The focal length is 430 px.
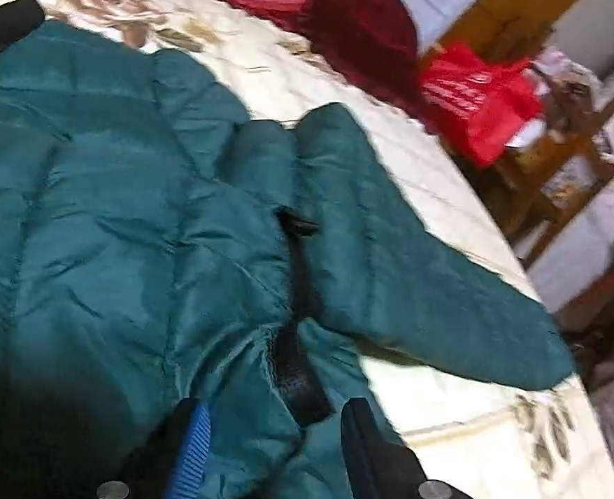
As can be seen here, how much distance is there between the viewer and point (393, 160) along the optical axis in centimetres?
53.1

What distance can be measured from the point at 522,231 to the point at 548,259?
0.25 metres

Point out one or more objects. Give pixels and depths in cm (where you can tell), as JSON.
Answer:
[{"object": "black strip", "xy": [295, 376]}, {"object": "bedspread", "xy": [418, 166], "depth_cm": 59.6}]

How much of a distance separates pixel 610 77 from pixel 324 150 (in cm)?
172.8

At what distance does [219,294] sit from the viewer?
0.474ft

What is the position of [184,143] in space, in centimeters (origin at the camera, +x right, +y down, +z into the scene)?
(-6.4, -5.7, 21.9)

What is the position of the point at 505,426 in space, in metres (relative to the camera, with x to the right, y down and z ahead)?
(0.165, 0.139, 0.304)

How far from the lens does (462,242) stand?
1.660 feet

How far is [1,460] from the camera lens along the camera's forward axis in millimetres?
78

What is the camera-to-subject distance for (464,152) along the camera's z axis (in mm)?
1080

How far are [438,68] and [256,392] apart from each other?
50.88 inches

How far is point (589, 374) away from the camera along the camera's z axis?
1371 mm

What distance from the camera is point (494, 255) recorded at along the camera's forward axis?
0.57m

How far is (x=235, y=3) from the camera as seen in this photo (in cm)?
73.7

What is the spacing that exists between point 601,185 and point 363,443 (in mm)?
1475

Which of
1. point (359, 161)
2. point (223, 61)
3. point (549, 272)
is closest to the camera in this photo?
point (359, 161)

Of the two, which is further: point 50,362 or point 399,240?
point 399,240

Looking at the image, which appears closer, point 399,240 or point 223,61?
point 399,240
